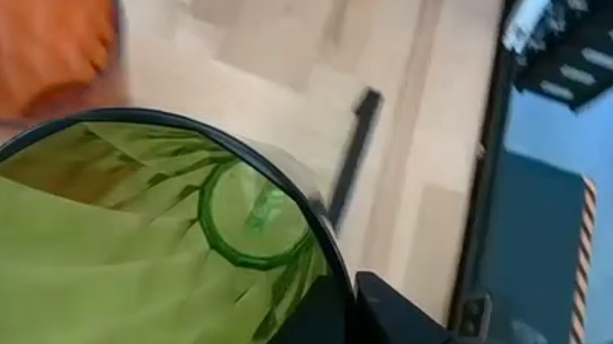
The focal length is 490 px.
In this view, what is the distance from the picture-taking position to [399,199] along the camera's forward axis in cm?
48.7

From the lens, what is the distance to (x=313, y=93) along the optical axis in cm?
50.6

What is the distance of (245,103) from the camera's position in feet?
1.59

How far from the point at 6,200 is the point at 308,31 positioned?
0.44 meters

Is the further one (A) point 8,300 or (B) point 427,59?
(B) point 427,59

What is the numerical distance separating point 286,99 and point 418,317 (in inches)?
16.90

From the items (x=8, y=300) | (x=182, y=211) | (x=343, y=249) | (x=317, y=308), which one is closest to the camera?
(x=317, y=308)

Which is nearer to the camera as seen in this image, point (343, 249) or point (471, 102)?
point (343, 249)

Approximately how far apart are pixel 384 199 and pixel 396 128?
78 mm

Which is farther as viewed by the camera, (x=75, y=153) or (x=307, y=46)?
(x=307, y=46)

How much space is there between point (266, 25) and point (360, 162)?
174 millimetres

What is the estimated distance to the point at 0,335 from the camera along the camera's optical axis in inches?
4.63

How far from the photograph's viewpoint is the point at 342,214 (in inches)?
18.44

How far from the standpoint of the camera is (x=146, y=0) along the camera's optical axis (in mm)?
502

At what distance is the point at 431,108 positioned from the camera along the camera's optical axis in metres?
0.53

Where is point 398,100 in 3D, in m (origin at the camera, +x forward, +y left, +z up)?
(0.523, -0.095, 0.073)

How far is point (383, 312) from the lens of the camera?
83 mm

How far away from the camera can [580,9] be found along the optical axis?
0.58m

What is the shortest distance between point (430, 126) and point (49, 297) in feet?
1.47

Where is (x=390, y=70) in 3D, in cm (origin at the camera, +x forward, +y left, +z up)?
(53.4, -8.8, 10.6)

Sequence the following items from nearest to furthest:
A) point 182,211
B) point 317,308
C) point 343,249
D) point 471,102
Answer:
point 317,308, point 182,211, point 343,249, point 471,102

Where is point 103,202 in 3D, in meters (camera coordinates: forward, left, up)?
(0.136, 0.057, -0.009)
